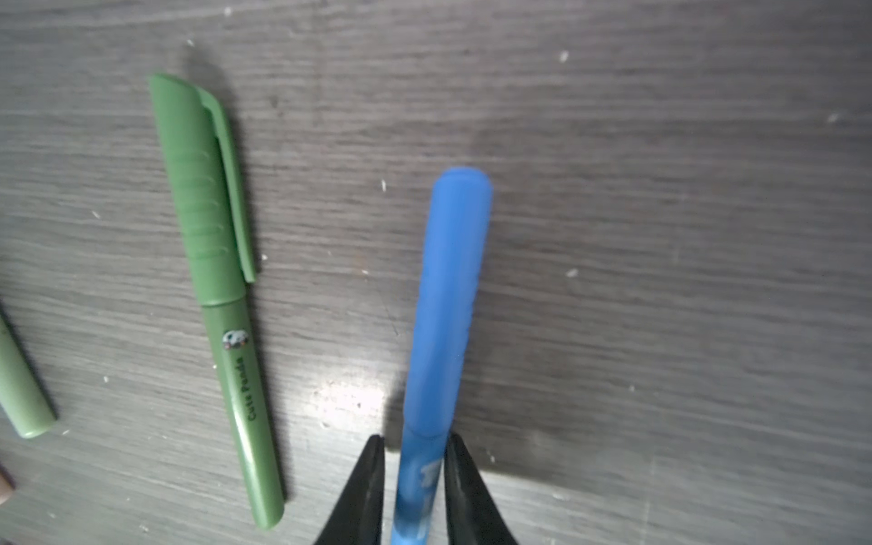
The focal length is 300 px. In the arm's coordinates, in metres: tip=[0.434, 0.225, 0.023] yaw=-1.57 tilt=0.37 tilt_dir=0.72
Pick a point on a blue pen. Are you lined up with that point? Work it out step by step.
Blue pen: pixel (419, 453)
Going straight down, the gripper lands at: (412, 449)
Gap right in the image ≈ 0.006 m
Gap up in the image ≈ 0.012 m
Image right, in the arm's axes = (cos(yaw), sin(yaw)) = (cos(-1.57), sin(-1.57)) = (0.001, -1.000)
Image up, in the arm's axes = (-sin(yaw), cos(yaw)) = (1.000, 0.001)
Move = gap right · image right + gap up · image up = 0.006 · (0.001, -1.000) + 0.012 · (1.000, 0.001) = (0.012, -0.006) m
Goal = tip + move = (0.434, 0.225) + (0.012, -0.006) = (0.446, 0.219) m
Distance to move = √(0.012² + (-0.006)²) = 0.013 m
Lined up (within 0.02 m)? 0.013 < 0.02, so yes
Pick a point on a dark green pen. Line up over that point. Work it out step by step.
Dark green pen: pixel (195, 137)
Going straight down, the gripper lands at: (412, 449)
Gap right in the image ≈ -0.056 m
Gap up in the image ≈ 0.086 m
Image right, in the arm's axes = (cos(yaw), sin(yaw)) = (cos(-1.57), sin(-1.57)) = (0.001, -1.000)
Image up, in the arm's axes = (-sin(yaw), cos(yaw)) = (1.000, 0.001)
Move = gap right · image right + gap up · image up = -0.056 · (0.001, -1.000) + 0.086 · (1.000, 0.001) = (0.086, 0.056) m
Goal = tip + move = (0.434, 0.225) + (0.086, 0.056) = (0.520, 0.281) m
Distance to move = √(0.086² + 0.056²) = 0.103 m
Lined up before moving (within 0.02 m)? 0.103 ≥ 0.02, so no
